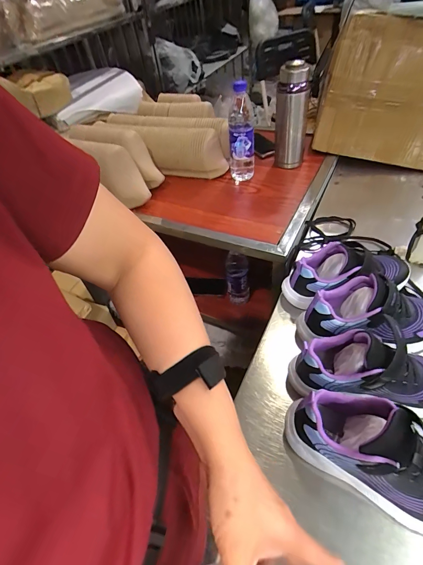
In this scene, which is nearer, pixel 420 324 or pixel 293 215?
pixel 420 324

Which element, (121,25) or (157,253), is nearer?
(157,253)

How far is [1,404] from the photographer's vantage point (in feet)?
0.506

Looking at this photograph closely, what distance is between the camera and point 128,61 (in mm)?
2123

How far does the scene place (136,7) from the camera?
6.086ft

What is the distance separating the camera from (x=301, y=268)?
19.68 inches

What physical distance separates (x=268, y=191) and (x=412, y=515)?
0.687m

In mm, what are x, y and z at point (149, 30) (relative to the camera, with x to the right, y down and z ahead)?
(-385, -1560, 1897)

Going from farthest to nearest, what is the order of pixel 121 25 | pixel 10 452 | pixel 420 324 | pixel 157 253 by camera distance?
1. pixel 121 25
2. pixel 420 324
3. pixel 157 253
4. pixel 10 452

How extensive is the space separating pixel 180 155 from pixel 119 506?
32.05 inches

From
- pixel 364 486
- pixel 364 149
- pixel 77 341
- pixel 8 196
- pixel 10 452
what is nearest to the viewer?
pixel 10 452

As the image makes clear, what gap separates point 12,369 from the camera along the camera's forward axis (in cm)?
16.3

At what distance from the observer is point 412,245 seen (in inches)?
22.56

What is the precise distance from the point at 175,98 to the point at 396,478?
1.064m

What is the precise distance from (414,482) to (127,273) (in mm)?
360

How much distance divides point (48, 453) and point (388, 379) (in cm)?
36.6

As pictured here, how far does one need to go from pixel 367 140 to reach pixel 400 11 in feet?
0.942

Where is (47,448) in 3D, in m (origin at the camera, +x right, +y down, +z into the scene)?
(-0.093, 0.094, 0.173)

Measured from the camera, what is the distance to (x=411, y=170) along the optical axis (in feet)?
2.667

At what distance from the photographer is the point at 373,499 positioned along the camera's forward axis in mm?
349

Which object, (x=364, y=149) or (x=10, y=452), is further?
(x=364, y=149)

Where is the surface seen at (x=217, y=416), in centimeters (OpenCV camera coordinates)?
(0.5, 10.7, 24.4)

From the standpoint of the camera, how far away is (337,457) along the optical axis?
0.338m
